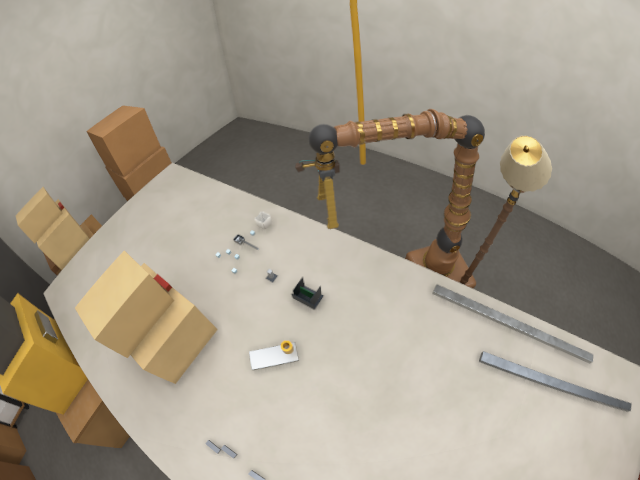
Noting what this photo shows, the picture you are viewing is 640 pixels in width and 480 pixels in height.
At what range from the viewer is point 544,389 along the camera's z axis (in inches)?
38.11

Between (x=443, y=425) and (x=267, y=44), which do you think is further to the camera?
(x=267, y=44)

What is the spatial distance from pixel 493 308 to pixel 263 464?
133.2 cm

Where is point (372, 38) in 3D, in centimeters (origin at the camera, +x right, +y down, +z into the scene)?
(55.1, -211.6, 244.7)

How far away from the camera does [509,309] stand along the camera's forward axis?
1.264m

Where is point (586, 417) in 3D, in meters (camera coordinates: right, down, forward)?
(1.390, 0.926, 0.805)

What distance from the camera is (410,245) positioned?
2.606 m

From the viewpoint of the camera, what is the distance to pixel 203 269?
153.8 centimetres

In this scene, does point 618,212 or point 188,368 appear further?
point 618,212

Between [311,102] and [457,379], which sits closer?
[457,379]

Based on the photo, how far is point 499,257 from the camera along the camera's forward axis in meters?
2.447

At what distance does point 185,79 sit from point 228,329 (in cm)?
358.0

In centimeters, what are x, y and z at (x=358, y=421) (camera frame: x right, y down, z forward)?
(16.1, 75.9, 102.0)

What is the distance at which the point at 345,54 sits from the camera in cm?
274.7

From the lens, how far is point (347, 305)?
1365mm

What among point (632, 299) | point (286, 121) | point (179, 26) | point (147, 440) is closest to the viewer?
point (147, 440)

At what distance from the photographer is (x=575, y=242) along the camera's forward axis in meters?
2.470

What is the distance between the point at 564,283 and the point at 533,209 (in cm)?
100.8

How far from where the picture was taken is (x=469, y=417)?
0.968 metres

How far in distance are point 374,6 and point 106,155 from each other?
9.705ft

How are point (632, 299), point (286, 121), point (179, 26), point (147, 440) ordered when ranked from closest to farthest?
point (147, 440) < point (632, 299) < point (179, 26) < point (286, 121)

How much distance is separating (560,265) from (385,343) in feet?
8.361

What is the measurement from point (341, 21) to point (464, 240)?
2.658m
